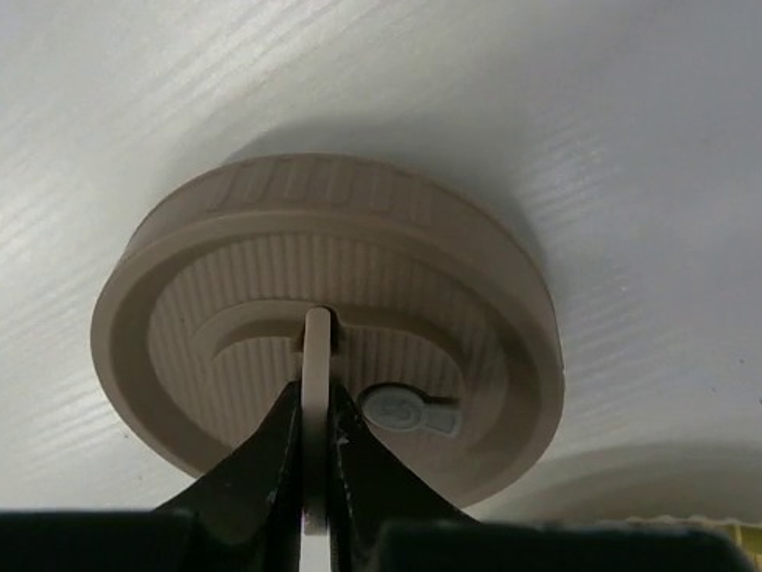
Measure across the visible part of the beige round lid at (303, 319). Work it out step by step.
Physical size ≈ 10.2 cm
Edge pixels: (100, 296), (558, 348)
Apparent size = √((558 − 100)² + (348 − 296)²) = 461 px
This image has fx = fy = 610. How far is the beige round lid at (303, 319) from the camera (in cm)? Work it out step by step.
Distance from the camera = focal length × physical size ÷ apparent size = 610 × 10.2 ÷ 461 = 13.5 cm
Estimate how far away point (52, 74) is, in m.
0.147
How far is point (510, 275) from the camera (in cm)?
12.4
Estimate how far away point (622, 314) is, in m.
0.149
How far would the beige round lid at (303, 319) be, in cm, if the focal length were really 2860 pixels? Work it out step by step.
Distance from the camera = focal length × physical size ÷ apparent size = 2860 × 10.2 ÷ 461 = 63.3 cm
